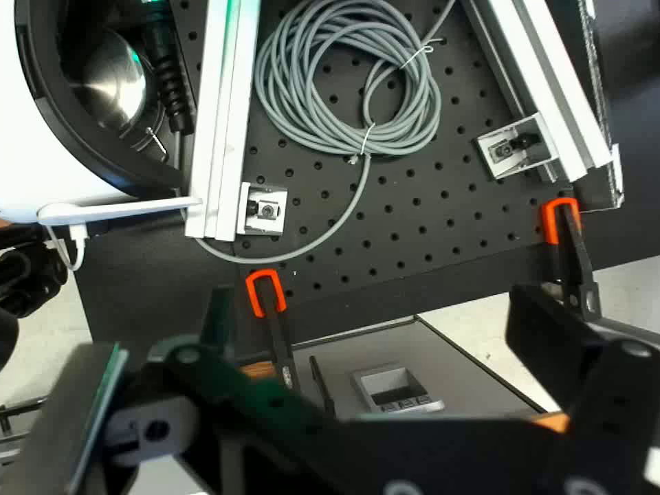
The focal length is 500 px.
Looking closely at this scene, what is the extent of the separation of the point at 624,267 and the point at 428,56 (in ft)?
3.55

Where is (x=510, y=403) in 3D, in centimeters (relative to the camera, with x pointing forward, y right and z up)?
(76.0, 26.1, -22.7)

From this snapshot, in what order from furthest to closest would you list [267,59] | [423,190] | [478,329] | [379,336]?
1. [478,329]
2. [379,336]
3. [423,190]
4. [267,59]

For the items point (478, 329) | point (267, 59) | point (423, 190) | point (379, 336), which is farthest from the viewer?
point (478, 329)

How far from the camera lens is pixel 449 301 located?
472 mm

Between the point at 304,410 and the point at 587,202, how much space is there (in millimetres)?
452

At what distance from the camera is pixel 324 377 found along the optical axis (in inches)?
36.59

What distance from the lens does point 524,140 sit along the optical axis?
1.471 ft

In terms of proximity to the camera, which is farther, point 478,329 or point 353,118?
point 478,329

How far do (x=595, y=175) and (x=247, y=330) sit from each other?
12.97 inches

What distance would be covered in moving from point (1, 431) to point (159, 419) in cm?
110.4

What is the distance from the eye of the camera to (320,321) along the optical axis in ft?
1.49

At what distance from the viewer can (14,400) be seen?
1118mm

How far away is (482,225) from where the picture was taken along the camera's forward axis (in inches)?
18.10

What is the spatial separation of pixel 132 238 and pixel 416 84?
27.7cm

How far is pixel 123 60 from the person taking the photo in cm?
39.2

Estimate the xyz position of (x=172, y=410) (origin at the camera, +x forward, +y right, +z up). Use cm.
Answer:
(9.9, -3.1, -3.3)

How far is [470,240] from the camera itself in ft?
1.51

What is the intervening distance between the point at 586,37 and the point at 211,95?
0.31 m

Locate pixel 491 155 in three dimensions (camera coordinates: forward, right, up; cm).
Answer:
(45.0, 13.9, 8.0)

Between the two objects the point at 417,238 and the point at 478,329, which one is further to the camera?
the point at 478,329

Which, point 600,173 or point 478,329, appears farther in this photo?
point 478,329

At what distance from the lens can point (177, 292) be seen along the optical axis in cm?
43.7
